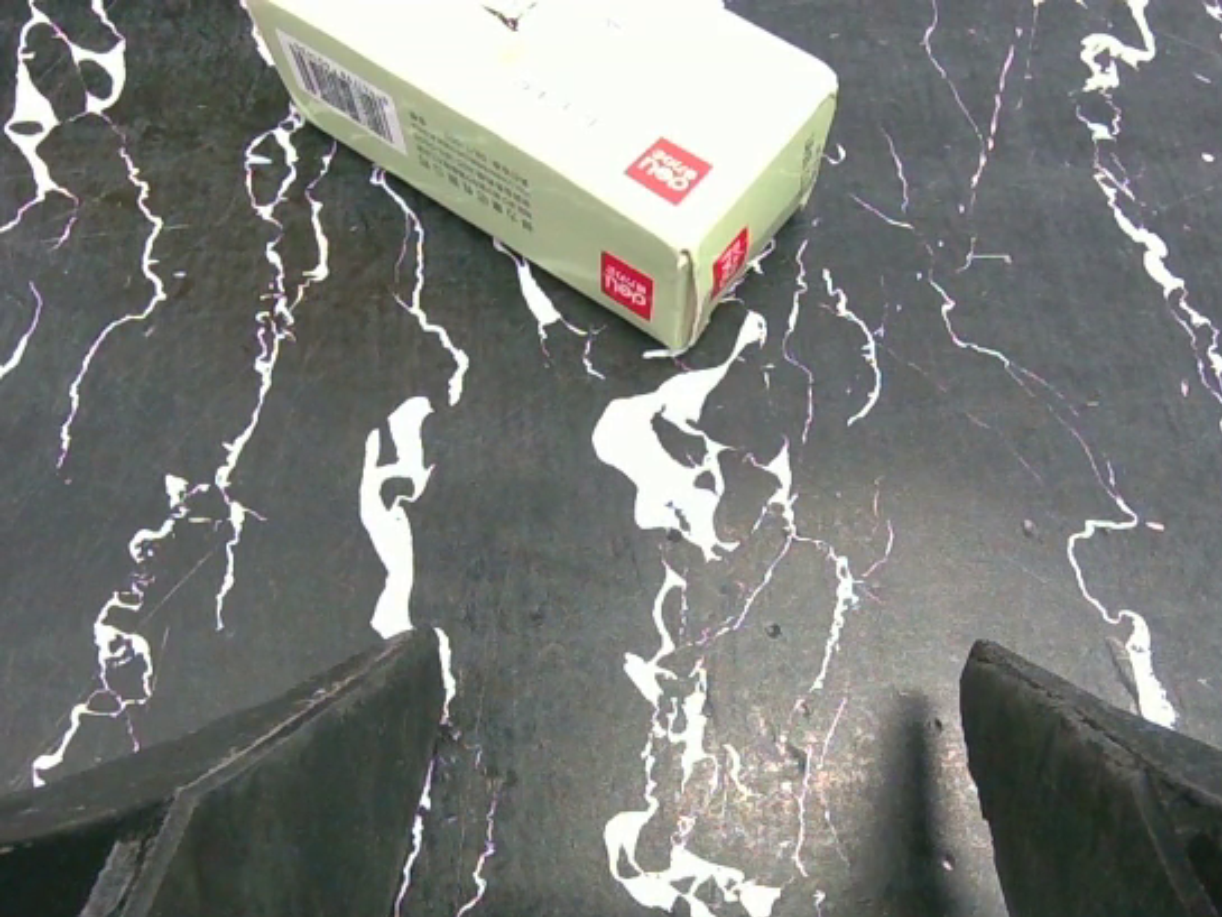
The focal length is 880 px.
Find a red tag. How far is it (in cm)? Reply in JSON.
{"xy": [664, 169], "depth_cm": 16.3}
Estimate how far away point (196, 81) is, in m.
0.208
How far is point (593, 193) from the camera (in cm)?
16.0
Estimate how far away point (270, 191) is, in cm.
19.7
